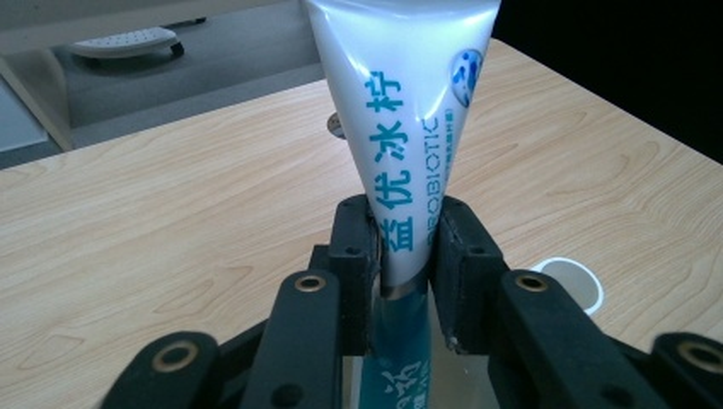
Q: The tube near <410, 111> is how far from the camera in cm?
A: 7.6 cm
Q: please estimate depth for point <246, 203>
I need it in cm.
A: 27.9 cm
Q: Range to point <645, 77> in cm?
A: 103.6 cm
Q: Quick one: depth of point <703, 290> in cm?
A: 23.4 cm
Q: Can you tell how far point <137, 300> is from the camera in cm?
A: 22.4 cm
